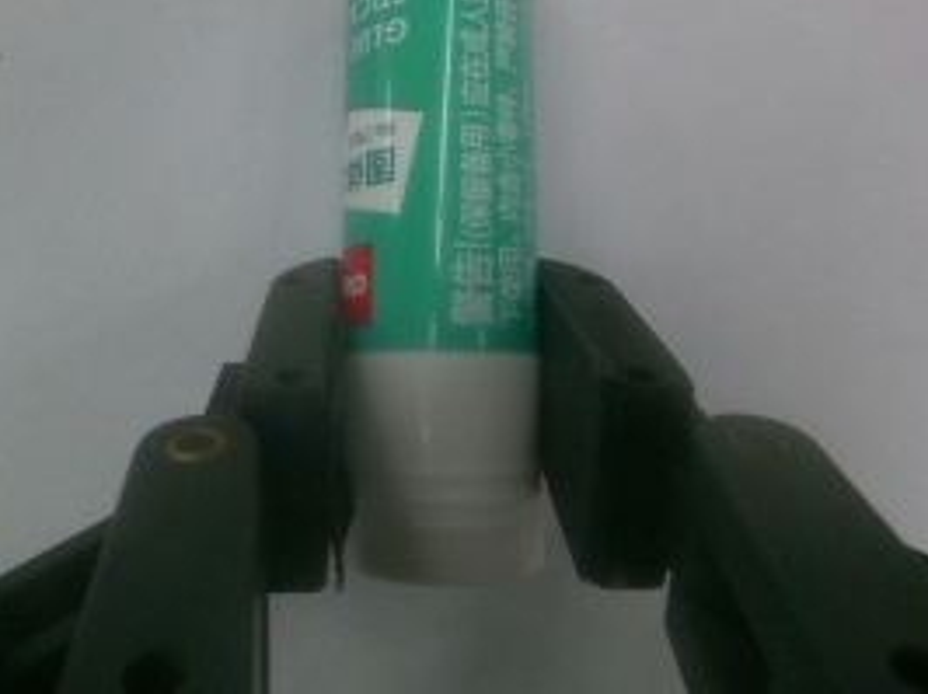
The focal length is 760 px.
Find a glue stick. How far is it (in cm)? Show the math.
Pixel: (437, 179)
Edges: (348, 221), (533, 216)
Size in pixels = sqrt((533 - 348)**2 + (221 - 216)**2) = 185 px
True size ~ 2.3 cm
Depth = focal length * true size / size in pixels = 760 * 2.3 / 185 = 9.4 cm
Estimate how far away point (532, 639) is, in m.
0.115
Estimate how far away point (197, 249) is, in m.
0.117
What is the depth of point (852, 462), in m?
0.113
